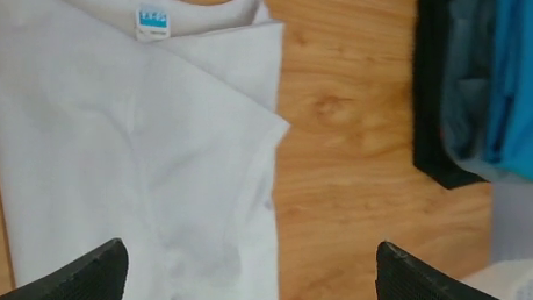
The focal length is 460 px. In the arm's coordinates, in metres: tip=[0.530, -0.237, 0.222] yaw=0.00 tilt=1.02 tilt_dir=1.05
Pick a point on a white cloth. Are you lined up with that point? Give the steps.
White cloth: pixel (137, 142)
Spot straight below the gripper: (69, 211)
Error right in the picture ≈ 0.048 m
Error up in the picture ≈ 0.048 m
Picture right, in the arm's axes = (cos(yaw), sin(yaw)) = (cos(0.00), sin(0.00)) = (1.000, 0.000)
Picture up, in the arm's axes = (-sin(yaw), cos(yaw)) = (0.000, 1.000)
Move = error right × picture right + error up × picture up = 0.048 × (1.000, 0.000) + 0.048 × (0.000, 1.000) = (0.048, 0.048) m
Goal = tip + move = (0.530, -0.237) + (0.048, 0.048) = (0.578, -0.189) m
Distance to move = √(0.048² + 0.048²) = 0.068 m
Lined up (within 0.02 m)? 0.068 ≥ 0.02, so no
